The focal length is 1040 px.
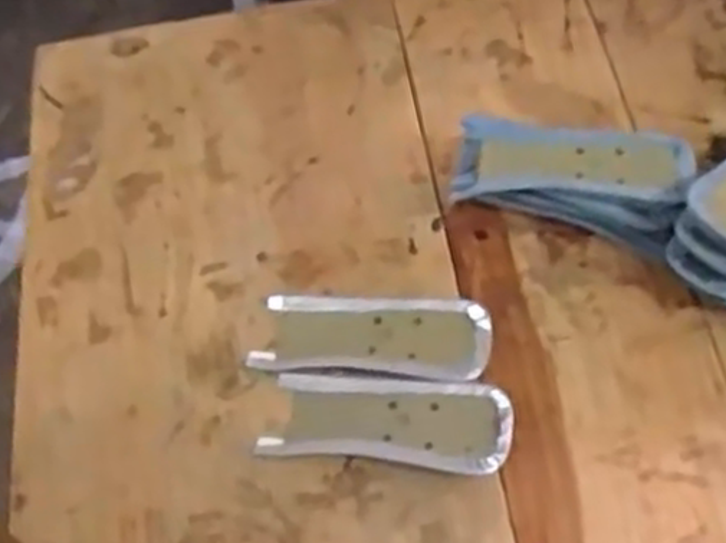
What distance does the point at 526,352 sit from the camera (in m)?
0.524

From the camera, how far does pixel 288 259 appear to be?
56.7cm

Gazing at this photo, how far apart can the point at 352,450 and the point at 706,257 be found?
0.193 metres

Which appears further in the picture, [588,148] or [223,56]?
[223,56]

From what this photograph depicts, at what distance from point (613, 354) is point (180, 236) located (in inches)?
9.53

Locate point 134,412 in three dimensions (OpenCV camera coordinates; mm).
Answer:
(-114, 71, 522)

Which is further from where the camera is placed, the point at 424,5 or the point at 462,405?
the point at 424,5

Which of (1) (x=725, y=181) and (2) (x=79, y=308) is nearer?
(1) (x=725, y=181)

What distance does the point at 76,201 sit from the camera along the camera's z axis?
599mm

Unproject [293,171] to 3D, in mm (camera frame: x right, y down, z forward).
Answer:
(-39, -57, 599)

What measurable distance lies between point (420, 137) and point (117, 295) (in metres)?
0.195

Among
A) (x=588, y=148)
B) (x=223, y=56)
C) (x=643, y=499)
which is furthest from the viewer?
(x=223, y=56)

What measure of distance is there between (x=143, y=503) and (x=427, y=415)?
142mm

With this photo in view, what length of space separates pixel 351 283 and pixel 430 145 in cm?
10.5

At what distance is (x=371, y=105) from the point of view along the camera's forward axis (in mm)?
627

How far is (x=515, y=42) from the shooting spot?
0.644 m

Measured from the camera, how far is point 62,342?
0.551 meters

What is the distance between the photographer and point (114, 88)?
25.33 inches

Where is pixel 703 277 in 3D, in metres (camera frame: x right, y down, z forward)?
(0.165, 0.003, 0.503)

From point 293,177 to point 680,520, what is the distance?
27.9 centimetres

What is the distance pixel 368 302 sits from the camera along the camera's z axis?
21.23 inches

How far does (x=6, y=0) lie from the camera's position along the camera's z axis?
5.392ft

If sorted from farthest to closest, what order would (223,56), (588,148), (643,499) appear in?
(223,56), (588,148), (643,499)
